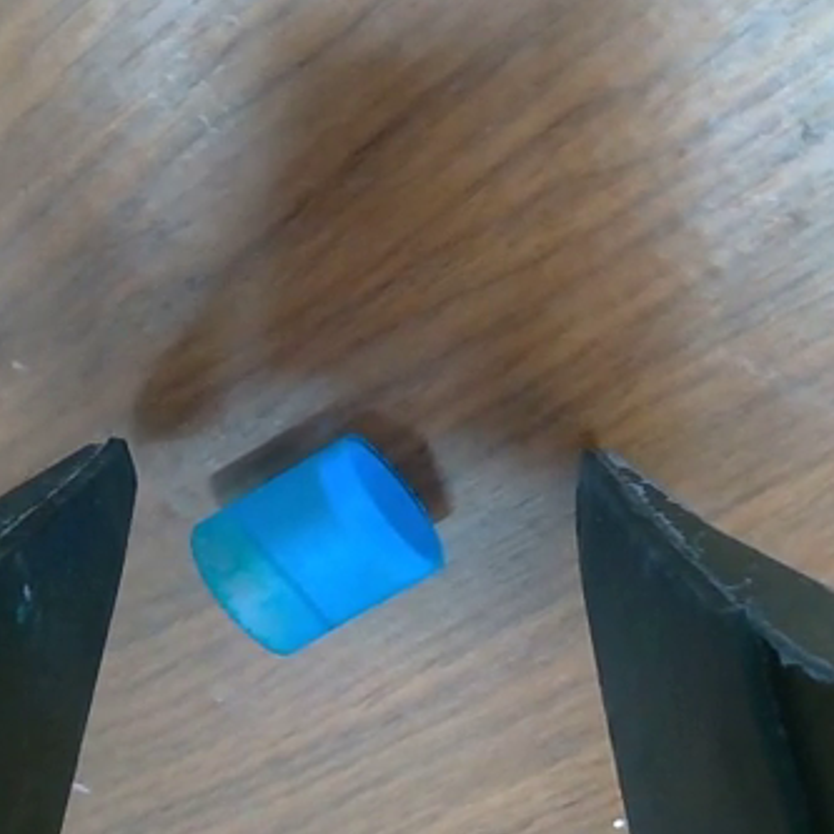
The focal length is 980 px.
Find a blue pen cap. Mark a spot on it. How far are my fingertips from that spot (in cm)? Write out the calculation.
Where the fingertips would meet: at (350, 467), depth ≈ 14.8 cm
Blue pen cap: at (324, 542), depth ≈ 14.2 cm
Ahead = object depth − fingertip depth = 14.2 − 14.8 = -0.6 cm
Right of the fingertips ≈ -0.3 cm
Down from the fingertips ≈ 1.0 cm
Distance = √(ahead² + right² + down²) = √((-0.6)² + (-0.3)² + 1.0²) = 1.2 cm
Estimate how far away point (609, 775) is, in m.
0.175
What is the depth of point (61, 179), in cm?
14.1
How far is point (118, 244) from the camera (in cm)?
14.4
